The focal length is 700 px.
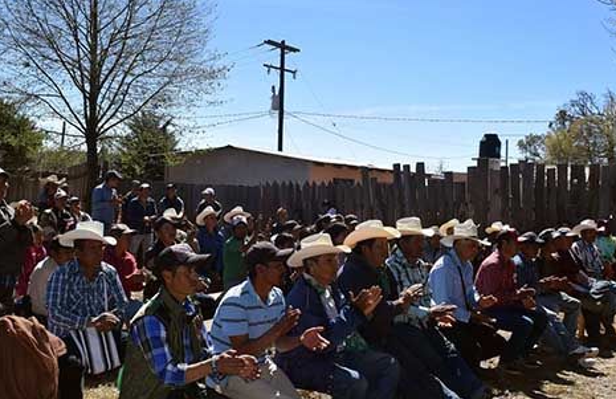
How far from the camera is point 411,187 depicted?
42.2ft

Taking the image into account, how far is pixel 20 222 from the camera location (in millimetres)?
6163

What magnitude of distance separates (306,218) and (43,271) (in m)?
10.1

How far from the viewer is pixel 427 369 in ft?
18.2

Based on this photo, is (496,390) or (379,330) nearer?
(379,330)

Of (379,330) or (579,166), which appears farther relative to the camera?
(579,166)

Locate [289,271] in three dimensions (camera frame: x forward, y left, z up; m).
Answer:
(8.45, 0.22, -0.86)

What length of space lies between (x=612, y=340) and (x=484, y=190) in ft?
11.9

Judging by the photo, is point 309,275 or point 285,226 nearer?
point 309,275

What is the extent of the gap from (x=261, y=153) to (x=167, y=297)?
21.8 metres

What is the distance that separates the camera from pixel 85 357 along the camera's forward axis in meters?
5.20

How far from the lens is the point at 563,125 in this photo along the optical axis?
156 ft

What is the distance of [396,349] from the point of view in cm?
552

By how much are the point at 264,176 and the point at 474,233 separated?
19219 millimetres

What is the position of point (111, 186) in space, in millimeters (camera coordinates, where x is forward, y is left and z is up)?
(12202, 3422, 231)

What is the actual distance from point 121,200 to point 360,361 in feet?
30.0

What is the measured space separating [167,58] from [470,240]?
47.6 feet

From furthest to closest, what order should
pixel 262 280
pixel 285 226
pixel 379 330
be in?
pixel 285 226, pixel 379 330, pixel 262 280

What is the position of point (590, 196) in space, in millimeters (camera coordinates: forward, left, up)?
(10892, -4301, 38)

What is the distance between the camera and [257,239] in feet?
34.9

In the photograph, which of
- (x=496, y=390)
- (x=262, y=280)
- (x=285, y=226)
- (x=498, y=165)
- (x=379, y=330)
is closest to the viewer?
(x=262, y=280)

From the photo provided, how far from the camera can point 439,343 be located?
5.83 metres

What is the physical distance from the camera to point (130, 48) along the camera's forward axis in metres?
19.0
